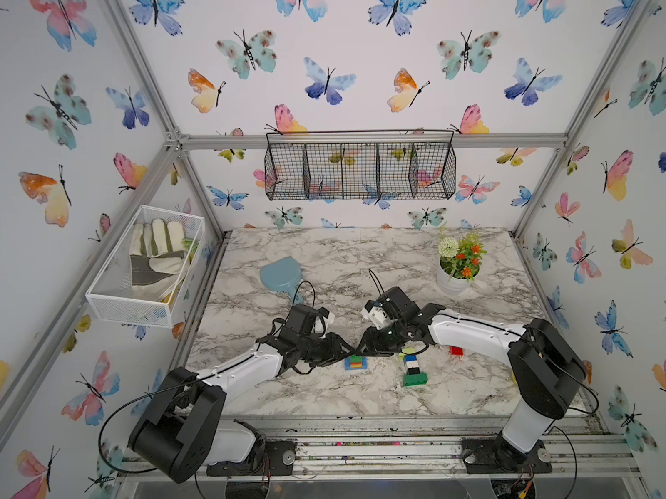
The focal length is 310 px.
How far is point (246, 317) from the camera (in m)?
1.01
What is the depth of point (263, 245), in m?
1.20
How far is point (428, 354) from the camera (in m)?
0.92
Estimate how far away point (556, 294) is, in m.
1.05
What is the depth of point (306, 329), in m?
0.72
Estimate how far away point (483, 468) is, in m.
0.74
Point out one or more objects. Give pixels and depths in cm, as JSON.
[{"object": "green long lego brick", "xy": [409, 380], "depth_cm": 85.8}, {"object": "work glove white grey", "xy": [157, 248], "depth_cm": 78.6}]
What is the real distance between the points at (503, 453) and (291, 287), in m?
0.73
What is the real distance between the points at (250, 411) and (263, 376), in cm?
32.3
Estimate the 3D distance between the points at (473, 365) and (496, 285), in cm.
32.1
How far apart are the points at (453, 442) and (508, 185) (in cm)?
84.7
